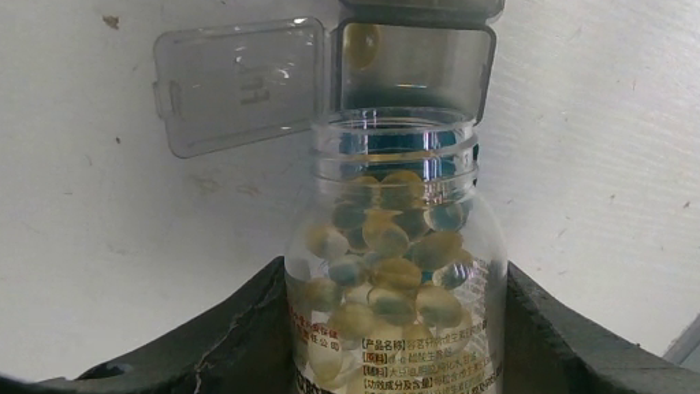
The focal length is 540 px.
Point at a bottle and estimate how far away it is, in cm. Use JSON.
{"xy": [395, 259], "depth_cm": 10.2}
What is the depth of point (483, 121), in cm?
16.3
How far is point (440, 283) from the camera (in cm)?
10.4
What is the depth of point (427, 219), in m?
0.105
